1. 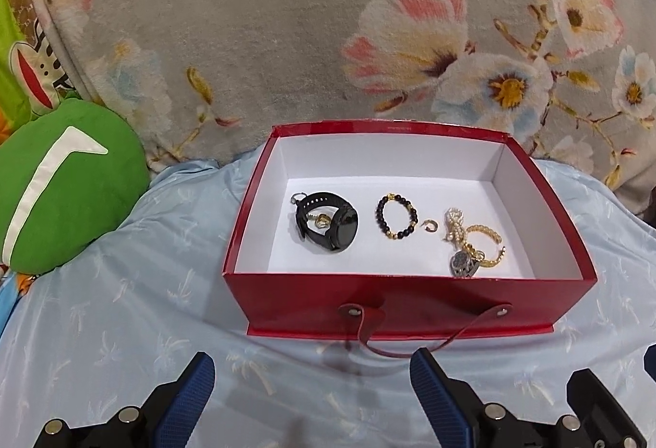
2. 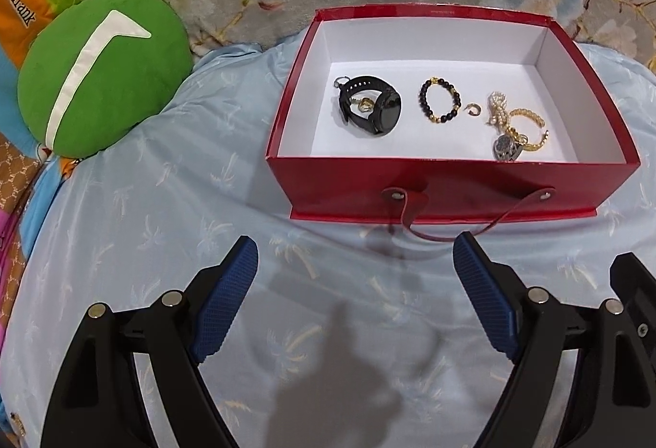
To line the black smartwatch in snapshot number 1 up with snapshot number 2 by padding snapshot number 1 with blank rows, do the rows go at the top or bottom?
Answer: bottom
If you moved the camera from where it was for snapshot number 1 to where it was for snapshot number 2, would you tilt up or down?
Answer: down
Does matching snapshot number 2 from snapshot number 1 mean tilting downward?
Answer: yes
